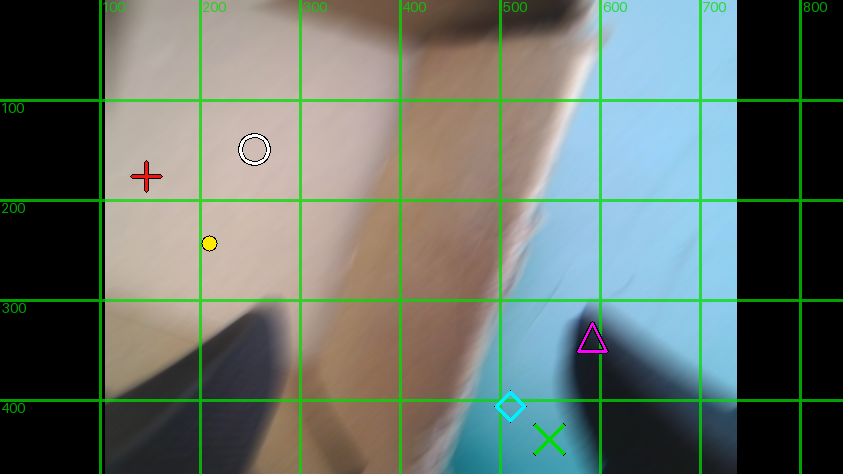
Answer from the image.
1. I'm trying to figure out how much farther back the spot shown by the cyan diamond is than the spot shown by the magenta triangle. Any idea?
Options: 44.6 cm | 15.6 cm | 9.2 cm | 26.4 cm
15.6 cm
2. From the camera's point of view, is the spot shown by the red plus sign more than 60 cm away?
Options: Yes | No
No
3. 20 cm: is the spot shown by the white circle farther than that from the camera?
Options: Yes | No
Yes
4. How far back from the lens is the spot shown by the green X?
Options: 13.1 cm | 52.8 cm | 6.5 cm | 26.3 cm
26.3 cm
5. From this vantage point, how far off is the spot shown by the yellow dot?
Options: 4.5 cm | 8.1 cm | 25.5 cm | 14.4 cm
25.5 cm
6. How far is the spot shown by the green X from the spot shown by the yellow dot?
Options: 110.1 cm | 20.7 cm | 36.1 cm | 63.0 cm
20.7 cm
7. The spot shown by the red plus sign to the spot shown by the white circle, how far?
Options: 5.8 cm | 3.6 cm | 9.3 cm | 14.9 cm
5.8 cm
